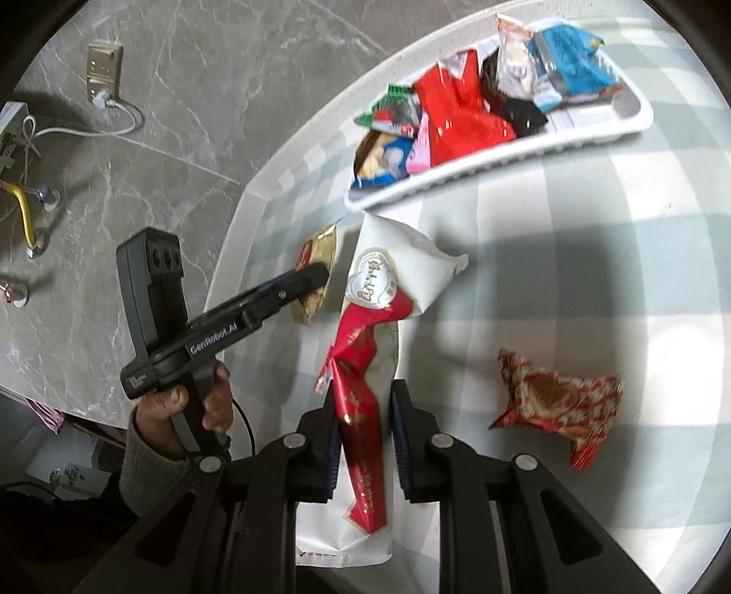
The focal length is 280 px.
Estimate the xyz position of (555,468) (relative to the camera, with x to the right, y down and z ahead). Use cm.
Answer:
(9.8, 7.9, 10.4)

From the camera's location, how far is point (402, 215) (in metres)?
0.236

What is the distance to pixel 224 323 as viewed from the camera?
0.512ft

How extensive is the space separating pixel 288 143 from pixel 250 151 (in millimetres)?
102

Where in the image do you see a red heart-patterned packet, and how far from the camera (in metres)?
(557,398), 0.101 metres

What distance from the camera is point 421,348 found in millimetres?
190

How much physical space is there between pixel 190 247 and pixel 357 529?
605mm

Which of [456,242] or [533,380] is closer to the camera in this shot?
[533,380]

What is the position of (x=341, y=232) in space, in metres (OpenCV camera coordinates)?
(-0.028, -0.092, 0.301)

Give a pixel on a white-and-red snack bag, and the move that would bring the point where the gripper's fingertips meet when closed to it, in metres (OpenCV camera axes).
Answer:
(360, 366), offset (-0.003, -0.018, -0.031)

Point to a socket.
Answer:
[104,69]

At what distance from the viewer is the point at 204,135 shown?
39.8 cm

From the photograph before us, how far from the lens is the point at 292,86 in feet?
0.980

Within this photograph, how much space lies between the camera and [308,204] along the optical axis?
1.297 ft

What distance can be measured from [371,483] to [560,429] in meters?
0.084

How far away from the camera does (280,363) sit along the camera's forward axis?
33.1cm

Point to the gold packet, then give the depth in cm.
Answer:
(319, 247), 21.1 cm

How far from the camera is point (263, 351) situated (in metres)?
0.377

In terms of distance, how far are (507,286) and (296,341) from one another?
0.236m

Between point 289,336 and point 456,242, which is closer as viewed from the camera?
point 456,242

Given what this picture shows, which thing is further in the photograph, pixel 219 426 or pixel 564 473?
pixel 219 426
